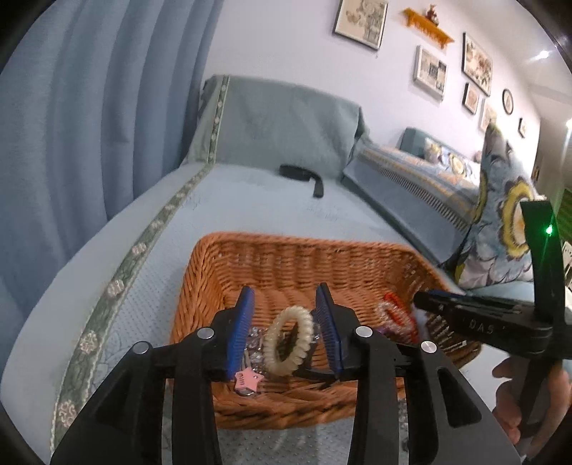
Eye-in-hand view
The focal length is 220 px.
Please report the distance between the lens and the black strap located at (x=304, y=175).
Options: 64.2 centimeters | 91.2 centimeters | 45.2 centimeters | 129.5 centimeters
91.2 centimeters
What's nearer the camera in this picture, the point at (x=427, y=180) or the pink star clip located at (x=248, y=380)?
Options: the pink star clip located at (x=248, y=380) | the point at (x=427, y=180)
the pink star clip located at (x=248, y=380)
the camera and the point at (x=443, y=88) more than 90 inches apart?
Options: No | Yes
No
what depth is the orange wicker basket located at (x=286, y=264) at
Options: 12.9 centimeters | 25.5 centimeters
25.5 centimeters
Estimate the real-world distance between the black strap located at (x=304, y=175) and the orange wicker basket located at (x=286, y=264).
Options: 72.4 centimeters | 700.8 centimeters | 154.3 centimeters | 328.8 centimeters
72.4 centimeters
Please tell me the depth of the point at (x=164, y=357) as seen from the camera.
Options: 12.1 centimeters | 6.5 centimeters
6.5 centimeters
